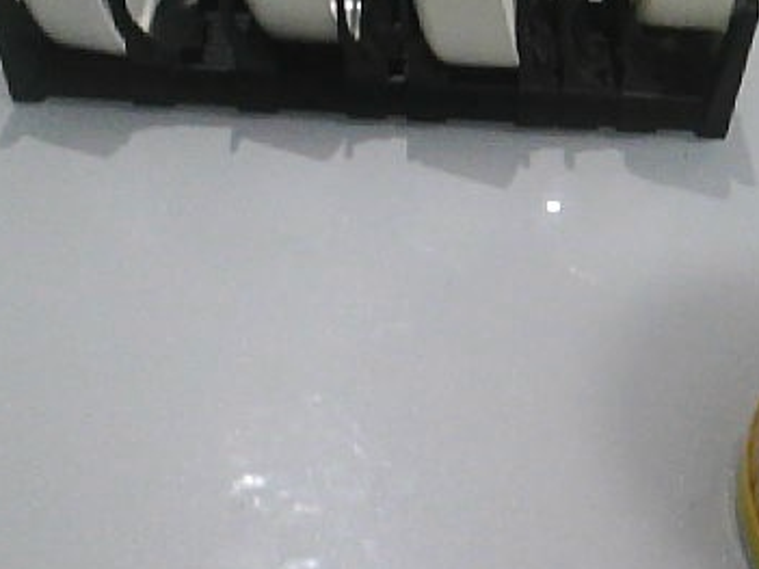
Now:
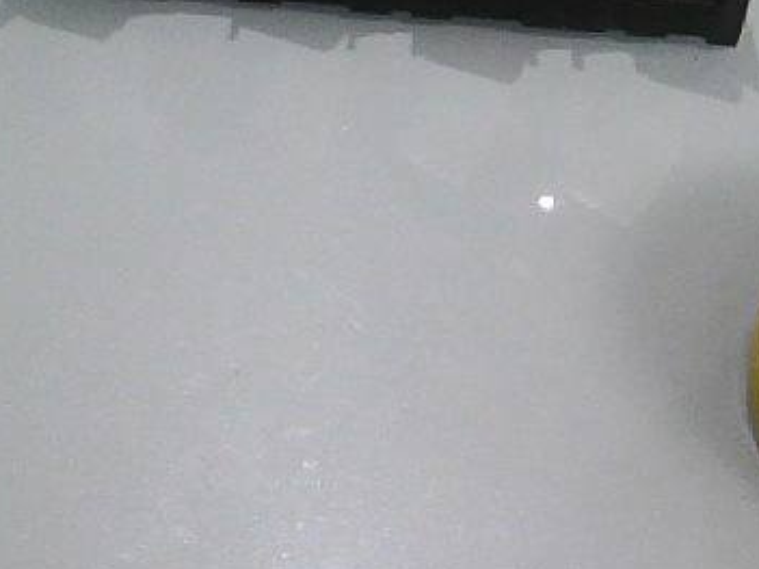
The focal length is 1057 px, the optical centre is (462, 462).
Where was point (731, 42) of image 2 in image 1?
[720, 134]
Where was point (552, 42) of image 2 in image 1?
[544, 141]
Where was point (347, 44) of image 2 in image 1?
[344, 152]
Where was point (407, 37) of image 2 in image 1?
[403, 143]
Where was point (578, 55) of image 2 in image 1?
[570, 154]
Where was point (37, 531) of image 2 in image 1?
out of view
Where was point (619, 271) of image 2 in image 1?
[612, 383]
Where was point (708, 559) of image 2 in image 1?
out of view
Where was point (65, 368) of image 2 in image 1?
[83, 507]
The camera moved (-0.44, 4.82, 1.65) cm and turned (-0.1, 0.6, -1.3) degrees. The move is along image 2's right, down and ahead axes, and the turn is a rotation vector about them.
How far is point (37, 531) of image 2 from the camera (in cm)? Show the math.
Same point in image 1: out of view, so can't triangulate
Estimated depth ≈ 35.0 cm
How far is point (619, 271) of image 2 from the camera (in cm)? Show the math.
Same point in image 1: (612, 383)
Lens distortion: small
With the camera's turn undone = (612, 383) rotated by (0.1, -0.6, 1.3) degrees = (603, 385)
Disparity in y = 385 − 271 = 114 px
Pixels from centre = 385 − 462 = -77 px
Depth = (focal length × move down − pixels from centre × move ahead) ÷ disparity = (1057 × 4.82 − (-77) × 1.65) ÷ 114 = (5094.74 − (-127.05)) ÷ 114 = 5221.79 ÷ 114 = 45.8 cm
